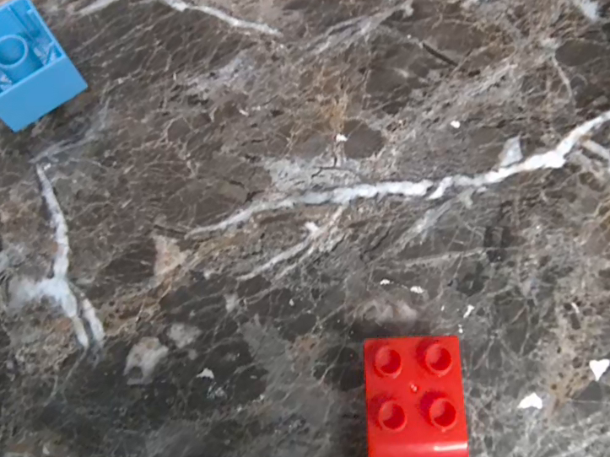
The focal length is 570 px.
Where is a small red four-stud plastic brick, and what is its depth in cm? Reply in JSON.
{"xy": [413, 413], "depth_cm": 18.0}
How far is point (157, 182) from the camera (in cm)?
21.9
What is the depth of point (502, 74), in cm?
23.4
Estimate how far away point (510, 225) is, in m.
0.22
